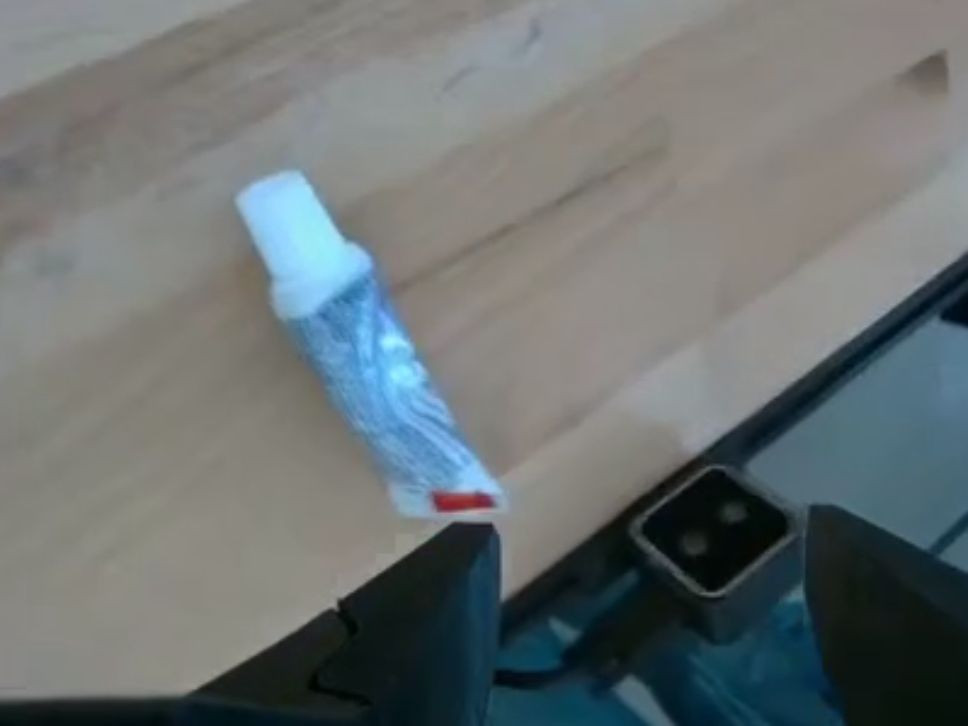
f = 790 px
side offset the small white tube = 6.4 cm left
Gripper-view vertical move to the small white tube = up
